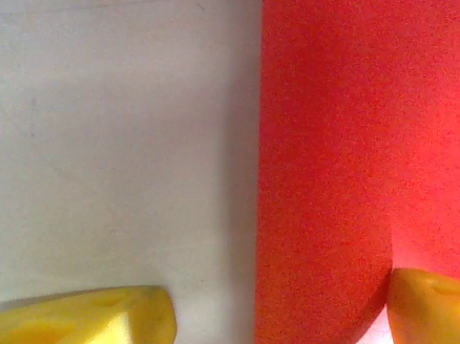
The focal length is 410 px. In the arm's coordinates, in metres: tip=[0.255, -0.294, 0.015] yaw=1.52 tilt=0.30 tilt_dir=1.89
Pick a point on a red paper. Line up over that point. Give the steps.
Red paper: at (416, 94)
Going straight down, the gripper lands at: (265, 290)
Offset right in the image ≈ 0.029 m
Offset up in the image ≈ 0.045 m
Image right, in the arm's axes = (cos(yaw), sin(yaw)) = (cos(1.52), sin(1.52)) = (0.051, 0.999)
Image up, in the arm's axes = (-sin(yaw), cos(yaw)) = (-0.999, 0.051)
Move = offset right × image right + offset up × image up = 0.029 × (0.051, 0.999) + 0.045 × (-0.999, 0.051) = (-0.043, 0.031) m
Target = tip + move = (0.255, -0.294) + (-0.043, 0.031) = (0.212, -0.263) m
Distance to move = √((-0.043)² + 0.031²) = 0.053 m
Lined up to begin with (within 0.02 m)? 0.053 ≥ 0.02, so no
